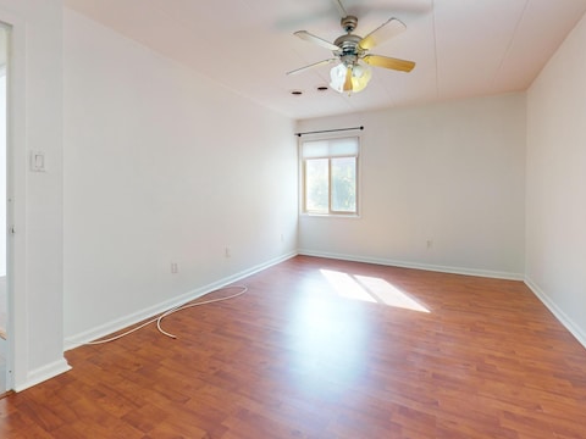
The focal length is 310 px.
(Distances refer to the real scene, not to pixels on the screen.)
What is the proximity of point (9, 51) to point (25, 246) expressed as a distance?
1.13 m

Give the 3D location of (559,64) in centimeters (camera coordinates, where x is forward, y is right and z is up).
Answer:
(267, 244, 142)

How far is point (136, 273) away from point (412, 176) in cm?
392

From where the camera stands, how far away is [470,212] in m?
4.28

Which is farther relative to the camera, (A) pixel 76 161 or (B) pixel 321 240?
(B) pixel 321 240

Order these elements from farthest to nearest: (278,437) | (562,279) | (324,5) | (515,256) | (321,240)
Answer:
(321,240)
(515,256)
(562,279)
(324,5)
(278,437)

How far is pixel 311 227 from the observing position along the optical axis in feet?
18.4

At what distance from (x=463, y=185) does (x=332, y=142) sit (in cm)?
220

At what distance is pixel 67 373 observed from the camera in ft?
6.70

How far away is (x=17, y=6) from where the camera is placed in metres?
1.84

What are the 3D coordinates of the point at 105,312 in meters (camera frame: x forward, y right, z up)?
(2.60, -1.53, -0.77)

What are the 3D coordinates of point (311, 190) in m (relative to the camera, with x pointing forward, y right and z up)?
(5.68, 0.37, 0.53)

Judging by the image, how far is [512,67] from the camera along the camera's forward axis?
3.11 metres

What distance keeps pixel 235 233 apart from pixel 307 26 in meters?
2.59

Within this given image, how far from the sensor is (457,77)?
3.41 meters

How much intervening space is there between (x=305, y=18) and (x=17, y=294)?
263cm

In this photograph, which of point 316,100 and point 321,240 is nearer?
point 316,100

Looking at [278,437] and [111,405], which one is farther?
[111,405]

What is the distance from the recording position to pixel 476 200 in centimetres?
423

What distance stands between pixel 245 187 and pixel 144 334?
228 cm

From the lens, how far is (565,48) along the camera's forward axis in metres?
2.51

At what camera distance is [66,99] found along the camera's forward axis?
2.31 m

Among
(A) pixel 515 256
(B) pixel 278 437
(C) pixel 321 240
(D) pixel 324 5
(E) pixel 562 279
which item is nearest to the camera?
(B) pixel 278 437
